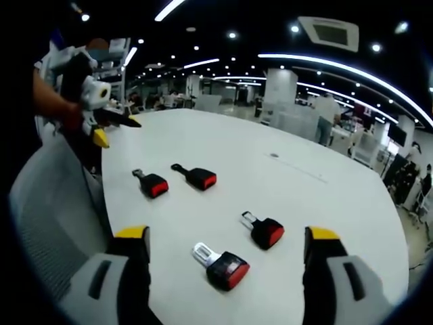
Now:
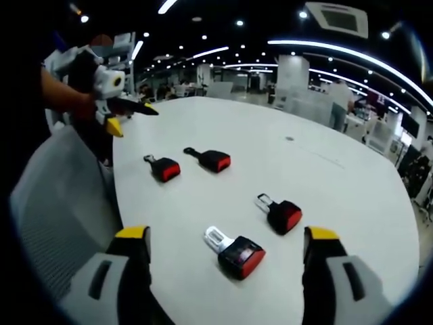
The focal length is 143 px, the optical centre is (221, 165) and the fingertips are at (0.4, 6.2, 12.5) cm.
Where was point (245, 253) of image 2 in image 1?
[231, 267]
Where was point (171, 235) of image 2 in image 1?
[162, 250]
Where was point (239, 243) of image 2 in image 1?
[226, 258]
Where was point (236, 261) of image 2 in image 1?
[223, 274]
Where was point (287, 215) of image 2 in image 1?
[270, 232]
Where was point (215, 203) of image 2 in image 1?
[202, 220]
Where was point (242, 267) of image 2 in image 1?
[228, 279]
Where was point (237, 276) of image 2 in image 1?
[224, 287]
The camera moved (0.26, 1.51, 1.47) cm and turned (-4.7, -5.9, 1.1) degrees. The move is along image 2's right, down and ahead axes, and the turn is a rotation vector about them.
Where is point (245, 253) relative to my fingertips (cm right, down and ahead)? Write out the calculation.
Match in image 1: (231, 267)
Lens distortion: too large to triangulate
Depth ≈ 14.5 cm
Right of the camera ≈ 2.8 cm
Down from the camera ≈ 10.4 cm
Offset = (right, down, depth) - fingertips = (2.8, 10.4, 14.5) - (0.4, 6.2, 12.5) = (2.4, 4.2, 2.0) cm
Would closing now pinch that exact spot? no
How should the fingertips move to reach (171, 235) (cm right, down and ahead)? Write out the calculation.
Match in image 1: (162, 250)
Lens distortion: too large to triangulate
Depth ≈ 19.1 cm
Right of the camera ≈ -7.6 cm
Down from the camera ≈ 10.6 cm
Offset = (right, down, depth) - fingertips = (-7.6, 10.6, 19.1) - (0.4, 6.2, 12.5) = (-8.0, 4.4, 6.6) cm
Would closing now pinch that exact spot? no
